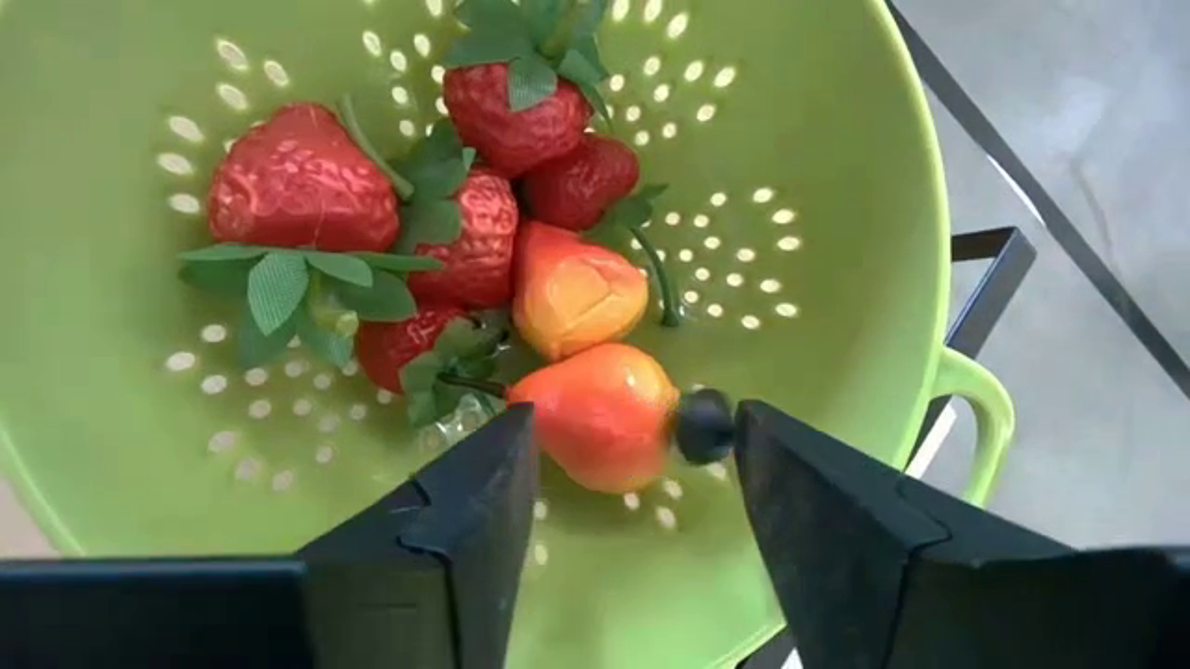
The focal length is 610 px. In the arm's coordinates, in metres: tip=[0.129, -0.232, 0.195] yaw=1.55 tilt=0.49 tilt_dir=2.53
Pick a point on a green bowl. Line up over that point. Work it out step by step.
Green bowl: at (839, 279)
Going straight down, the gripper lands at: (626, 428)
Error right in the image ≈ 0.048 m
Error up in the image ≈ 0.031 m
Image right, in the arm's axes = (cos(yaw), sin(yaw)) = (cos(1.55), sin(1.55)) = (0.021, 1.000)
Image up, in the arm's axes = (-sin(yaw), cos(yaw)) = (-1.000, 0.021)
Move = error right × image right + error up × image up = 0.048 × (0.021, 1.000) + 0.031 × (-1.000, 0.021) = (-0.030, 0.049) m
Goal = tip + move = (0.129, -0.232) + (-0.030, 0.049) = (0.099, -0.183) m
Length of the move = √((-0.030)² + 0.049²) = 0.057 m
Lined up to begin with (within 0.02 m)? 0.057 ≥ 0.02, so no
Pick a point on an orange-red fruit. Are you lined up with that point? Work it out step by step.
Orange-red fruit: at (595, 413)
Going straight down, the gripper lands at: (626, 428)
Error right in the image ≈ -0.006 m
Error up in the image ≈ 0.003 m
Image right, in the arm's axes = (cos(yaw), sin(yaw)) = (cos(1.55), sin(1.55)) = (0.021, 1.000)
Image up, in the arm's axes = (-sin(yaw), cos(yaw)) = (-1.000, 0.021)
Move = error right × image right + error up × image up = -0.006 × (0.021, 1.000) + 0.003 × (-1.000, 0.021) = (-0.003, -0.006) m
Goal = tip + move = (0.129, -0.232) + (-0.003, -0.006) = (0.126, -0.238) m
Length of the move = √((-0.003)² + (-0.006)²) = 0.007 m
Lined up (within 0.02 m)? 0.007 < 0.02, so yes
